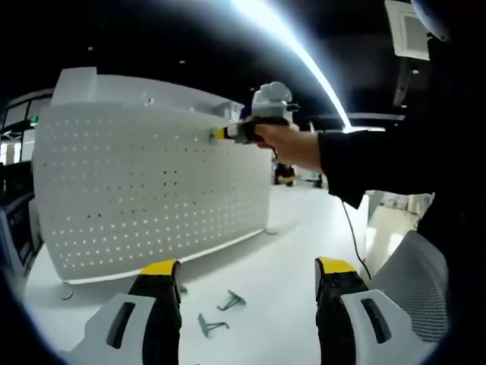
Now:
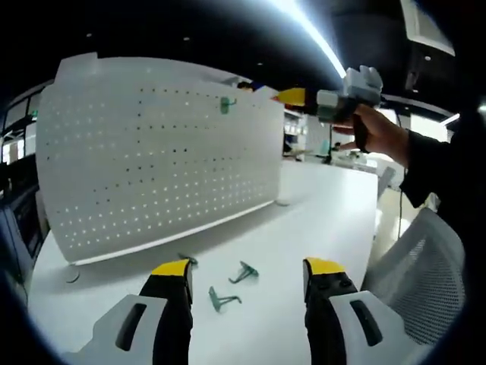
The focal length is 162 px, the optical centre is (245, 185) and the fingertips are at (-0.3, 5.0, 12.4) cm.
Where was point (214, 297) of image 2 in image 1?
[203, 322]
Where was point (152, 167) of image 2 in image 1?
[144, 199]
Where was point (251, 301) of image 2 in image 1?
[240, 326]
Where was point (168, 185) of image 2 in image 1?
[159, 217]
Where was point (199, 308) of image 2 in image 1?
[189, 332]
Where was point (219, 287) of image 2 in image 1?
[207, 313]
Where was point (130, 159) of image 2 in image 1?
[123, 190]
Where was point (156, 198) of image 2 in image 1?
[147, 227]
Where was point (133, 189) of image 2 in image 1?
[125, 218]
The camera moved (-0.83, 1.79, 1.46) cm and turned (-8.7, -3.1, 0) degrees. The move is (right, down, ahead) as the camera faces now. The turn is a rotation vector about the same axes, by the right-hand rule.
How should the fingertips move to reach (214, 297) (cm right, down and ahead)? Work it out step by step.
Match in image 1: (203, 322)
Lens distortion: too large to triangulate
Estimated depth ≈ 19.2 cm
Right of the camera ≈ -4.5 cm
Down from the camera ≈ 16.2 cm
From the fingertips = (right, down, depth) - fingertips = (-4.5, 16.2, 19.2) - (-0.3, 5.0, 12.4) = (-4.2, 11.2, 6.8) cm
Is that point where the fingertips would close? no
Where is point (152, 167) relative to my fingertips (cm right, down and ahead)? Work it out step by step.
Match in image 1: (144, 199)
Lens distortion: too large to triangulate
Estimated depth ≈ 28.2 cm
Right of the camera ≈ -18.5 cm
Down from the camera ≈ -3.6 cm
From the fingertips = (right, down, depth) - fingertips = (-18.5, -3.6, 28.2) - (-0.3, 5.0, 12.4) = (-18.2, -8.6, 15.8) cm
Is that point where the fingertips would close? no
